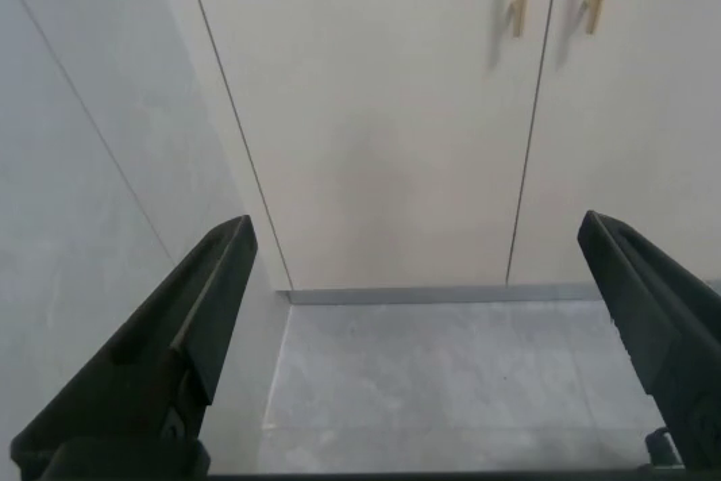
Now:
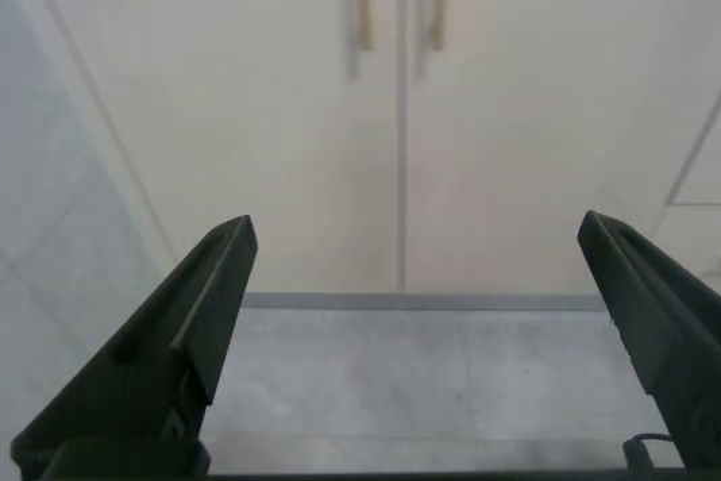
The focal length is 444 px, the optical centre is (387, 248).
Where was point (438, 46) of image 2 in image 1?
[591, 29]
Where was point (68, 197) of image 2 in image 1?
[204, 198]
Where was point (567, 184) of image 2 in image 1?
[691, 166]
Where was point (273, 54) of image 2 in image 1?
[416, 45]
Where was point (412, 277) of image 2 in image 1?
[517, 269]
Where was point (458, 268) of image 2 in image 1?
[565, 256]
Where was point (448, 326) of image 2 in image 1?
[543, 315]
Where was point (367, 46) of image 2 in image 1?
[519, 33]
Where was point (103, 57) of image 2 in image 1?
[242, 55]
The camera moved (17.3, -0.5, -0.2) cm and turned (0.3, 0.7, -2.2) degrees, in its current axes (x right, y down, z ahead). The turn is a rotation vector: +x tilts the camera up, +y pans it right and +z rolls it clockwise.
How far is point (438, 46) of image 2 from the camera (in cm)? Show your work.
Match in image 1: (591, 29)
Lens distortion: small
With the camera's turn undone = (591, 29) rotated by (-0.3, -0.7, 2.2) degrees = (592, 41)
Disparity in x = 592 - 438 = 154 px
Pixels from centre = 592 - 387 = 205 px
Depth = (focal length * move right - pixels from centre * move ahead) / disparity = (444 * 17.3 - 205 * (-0.2)) / 154 = (7681.2 - (-41)) / 154 = 7722.2 / 154 = 50.1 cm
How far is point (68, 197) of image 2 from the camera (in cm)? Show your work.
Match in image 1: (204, 198)
Lens distortion: small
With the camera's turn undone = (204, 198) rotated by (-0.3, -0.7, 2.2) degrees = (200, 193)
Disparity in x = 200 - 68 = 132 px
Pixels from centre = 200 - 387 = -187 px
Depth = (focal length * move right - pixels from centre * move ahead) / disparity = (444 * 17.3 - (-187) * (-0.2)) / 132 = (7681.2 - 37.4) / 132 = 7643.8 / 132 = 57.9 cm
